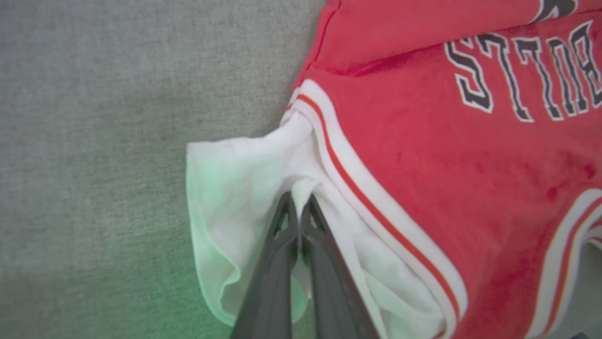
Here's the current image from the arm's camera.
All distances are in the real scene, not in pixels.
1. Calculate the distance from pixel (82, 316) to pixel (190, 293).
1.7 inches
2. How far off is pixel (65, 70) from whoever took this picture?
3.7 inches
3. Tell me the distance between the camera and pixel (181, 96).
4.1 inches
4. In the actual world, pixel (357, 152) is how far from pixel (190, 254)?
3.3 inches
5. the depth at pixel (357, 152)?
4.1 inches
